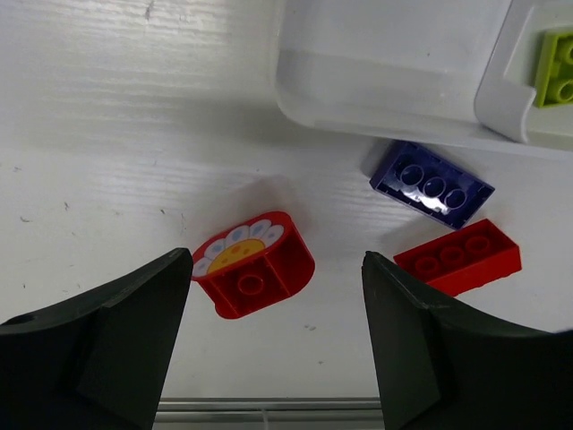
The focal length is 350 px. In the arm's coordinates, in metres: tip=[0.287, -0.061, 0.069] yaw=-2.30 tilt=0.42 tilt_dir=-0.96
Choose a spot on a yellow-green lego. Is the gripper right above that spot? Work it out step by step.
Yellow-green lego: at (553, 80)
Going straight down, the gripper lands at: (266, 201)
Gap right in the image ≈ 0.129 m
Gap up in the image ≈ 0.069 m
Image right, in the arm's axes = (cos(yaw), sin(yaw)) = (cos(-2.30), sin(-2.30)) = (-0.666, -0.746)
Image up, in the arm's axes = (-sin(yaw), cos(yaw)) = (0.746, -0.666)
Move = gap right * image right + gap up * image up = 0.129 * (-0.666, -0.746) + 0.069 * (0.746, -0.666) = (-0.034, -0.142) m
Target = tip + move = (0.287, -0.061) + (-0.034, -0.142) = (0.253, -0.203) m
Length of the move = sqrt((-0.034)^2 + (-0.142)^2) = 0.146 m
Lined up (within 0.02 m)? 0.146 >= 0.02, so no
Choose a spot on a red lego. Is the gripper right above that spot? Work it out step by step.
Red lego: at (457, 263)
Going straight down, the gripper lands at: (266, 201)
Gap right in the image ≈ 0.110 m
Gap up in the image ≈ -0.033 m
Image right, in the arm's axes = (cos(yaw), sin(yaw)) = (cos(-2.30), sin(-2.30)) = (-0.666, -0.746)
Image up, in the arm's axes = (-sin(yaw), cos(yaw)) = (0.746, -0.666)
Move = gap right * image right + gap up * image up = 0.110 * (-0.666, -0.746) + (-0.033) * (0.746, -0.666) = (-0.098, -0.060) m
Target = tip + move = (0.287, -0.061) + (-0.098, -0.060) = (0.189, -0.121) m
Length of the move = sqrt((-0.098)^2 + (-0.060)^2) = 0.115 m
Lined up (within 0.02 m)? 0.115 >= 0.02, so no
